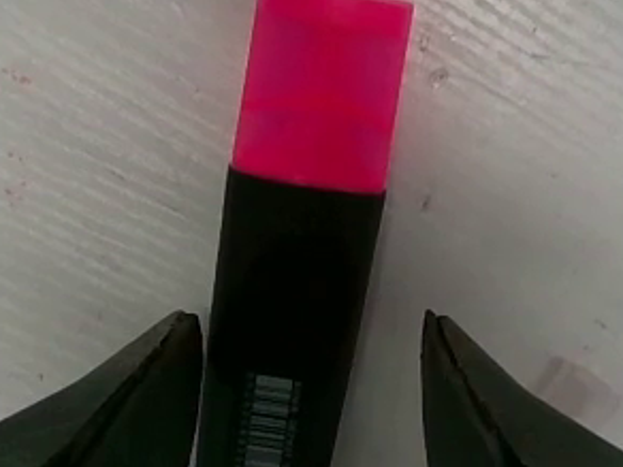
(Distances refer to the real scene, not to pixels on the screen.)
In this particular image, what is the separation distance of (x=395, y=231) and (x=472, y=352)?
36mm

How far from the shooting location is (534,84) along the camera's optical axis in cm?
14.8

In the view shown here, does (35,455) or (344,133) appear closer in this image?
(35,455)

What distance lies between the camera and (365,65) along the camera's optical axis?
136mm

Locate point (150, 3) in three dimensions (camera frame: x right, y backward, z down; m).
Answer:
(-0.028, -0.149, -0.041)

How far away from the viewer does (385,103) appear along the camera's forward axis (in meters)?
0.139

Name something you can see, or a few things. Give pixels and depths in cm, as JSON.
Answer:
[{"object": "highlighter", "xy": [301, 337], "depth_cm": 14.6}, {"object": "barcode", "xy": [267, 455], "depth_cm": 15.2}]

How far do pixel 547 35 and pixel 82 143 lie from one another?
8.6cm

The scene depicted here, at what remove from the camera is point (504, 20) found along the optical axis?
0.481ft

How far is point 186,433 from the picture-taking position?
14.1 centimetres

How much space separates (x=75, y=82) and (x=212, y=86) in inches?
0.97

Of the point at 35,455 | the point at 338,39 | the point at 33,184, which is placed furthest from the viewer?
the point at 33,184

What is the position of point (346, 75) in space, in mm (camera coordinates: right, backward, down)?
(6, -136, -26)

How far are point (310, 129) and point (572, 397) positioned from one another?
0.235 feet

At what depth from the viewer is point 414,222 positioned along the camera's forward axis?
154 mm

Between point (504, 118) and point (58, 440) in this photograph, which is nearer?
point (58, 440)

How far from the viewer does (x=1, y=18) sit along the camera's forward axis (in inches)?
5.95

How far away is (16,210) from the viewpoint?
0.158m
